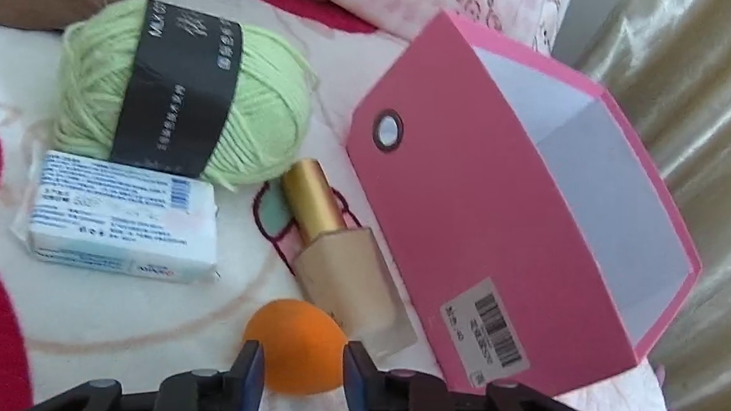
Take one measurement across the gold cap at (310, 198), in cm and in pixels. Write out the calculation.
Actual size ≈ 2.4 cm
Edges: (289, 208), (331, 190)
Size in the image = √((331 - 289)² + (208 - 190)²) = 46 px
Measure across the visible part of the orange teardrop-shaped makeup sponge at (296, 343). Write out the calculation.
Actual size ≈ 4.2 cm
Edges: (275, 300), (321, 392)
Size in the image = √((321 - 275)² + (392 - 300)²) = 103 px
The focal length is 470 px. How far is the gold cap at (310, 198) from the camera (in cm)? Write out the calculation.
Distance = focal length × actual size / size in the image = 470 × 2.4 / 46 = 24.5 cm
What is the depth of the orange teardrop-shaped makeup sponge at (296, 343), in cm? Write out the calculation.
Distance = focal length × actual size / size in the image = 470 × 4.2 / 103 = 19.2 cm
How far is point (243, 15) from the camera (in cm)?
29.8
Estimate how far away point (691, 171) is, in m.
0.574
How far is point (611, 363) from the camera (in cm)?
16.3
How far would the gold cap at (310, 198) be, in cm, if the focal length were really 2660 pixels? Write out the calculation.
Distance = focal length × actual size / size in the image = 2660 × 2.4 / 46 = 138.8 cm
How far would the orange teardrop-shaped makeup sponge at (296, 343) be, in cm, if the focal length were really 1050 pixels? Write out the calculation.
Distance = focal length × actual size / size in the image = 1050 × 4.2 / 103 = 42.8 cm
